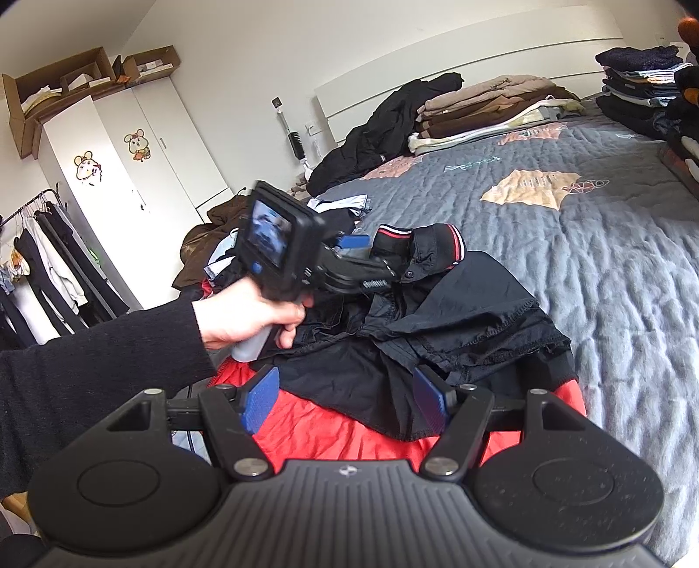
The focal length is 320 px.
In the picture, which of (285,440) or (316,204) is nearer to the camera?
(285,440)

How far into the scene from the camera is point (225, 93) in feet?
6.197

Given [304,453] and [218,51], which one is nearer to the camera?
[304,453]

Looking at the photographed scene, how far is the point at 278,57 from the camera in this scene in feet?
5.219

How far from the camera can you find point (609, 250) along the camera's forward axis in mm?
310

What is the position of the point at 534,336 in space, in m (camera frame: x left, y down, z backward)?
(-0.172, 0.038, -0.260)

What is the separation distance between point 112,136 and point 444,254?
2.324 meters

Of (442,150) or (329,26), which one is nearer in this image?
(442,150)

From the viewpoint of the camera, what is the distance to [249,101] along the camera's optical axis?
6.150 feet

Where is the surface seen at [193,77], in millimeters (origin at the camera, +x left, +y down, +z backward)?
(1161, -1659, -1871)

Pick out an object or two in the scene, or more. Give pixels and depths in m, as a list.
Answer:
- grey quilted bedspread (590, 245): 0.338 m

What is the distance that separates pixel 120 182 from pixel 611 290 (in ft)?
7.641

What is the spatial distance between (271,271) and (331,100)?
5.596 ft

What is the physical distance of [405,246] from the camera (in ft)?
1.659

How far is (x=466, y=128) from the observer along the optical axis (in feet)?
3.404

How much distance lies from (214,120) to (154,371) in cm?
243.3

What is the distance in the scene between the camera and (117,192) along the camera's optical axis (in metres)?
1.626

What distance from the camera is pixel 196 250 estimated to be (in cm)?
132.6
